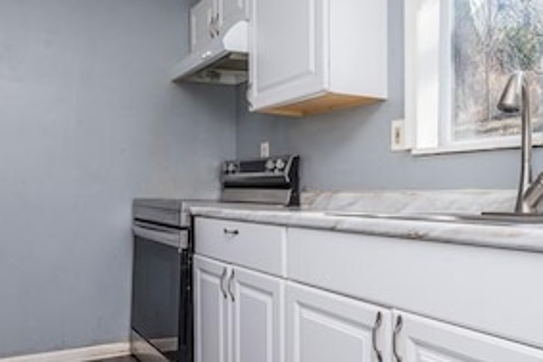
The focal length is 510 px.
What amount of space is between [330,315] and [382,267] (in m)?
0.26

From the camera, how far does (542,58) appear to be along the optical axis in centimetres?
166

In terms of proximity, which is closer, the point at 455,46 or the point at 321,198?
the point at 455,46

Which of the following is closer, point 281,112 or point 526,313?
point 526,313

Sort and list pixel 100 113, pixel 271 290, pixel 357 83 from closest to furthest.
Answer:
pixel 271 290 < pixel 357 83 < pixel 100 113

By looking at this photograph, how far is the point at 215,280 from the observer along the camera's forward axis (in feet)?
6.67

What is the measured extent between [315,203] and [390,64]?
2.36 feet

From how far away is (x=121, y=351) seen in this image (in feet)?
9.20

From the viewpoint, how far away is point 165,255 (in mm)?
2406

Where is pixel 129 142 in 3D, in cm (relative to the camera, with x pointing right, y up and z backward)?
(-83, 22, -289)

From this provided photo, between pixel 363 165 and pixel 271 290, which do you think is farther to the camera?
pixel 363 165

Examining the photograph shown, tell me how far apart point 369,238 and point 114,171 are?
1.95m

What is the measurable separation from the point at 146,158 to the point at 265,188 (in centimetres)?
79

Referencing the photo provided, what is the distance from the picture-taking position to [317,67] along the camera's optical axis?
197 centimetres

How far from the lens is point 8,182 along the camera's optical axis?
8.37 ft

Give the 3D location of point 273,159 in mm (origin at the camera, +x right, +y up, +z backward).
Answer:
(-1, 103, -2563)

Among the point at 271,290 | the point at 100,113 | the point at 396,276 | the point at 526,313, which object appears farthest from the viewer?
the point at 100,113

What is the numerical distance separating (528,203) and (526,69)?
55 centimetres

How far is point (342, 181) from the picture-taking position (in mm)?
2290

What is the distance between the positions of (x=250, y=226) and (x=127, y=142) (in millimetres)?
1381

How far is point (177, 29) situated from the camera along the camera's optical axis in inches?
120

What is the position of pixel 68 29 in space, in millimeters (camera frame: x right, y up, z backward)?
(-1125, 829, -2729)

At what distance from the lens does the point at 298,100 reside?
6.98ft
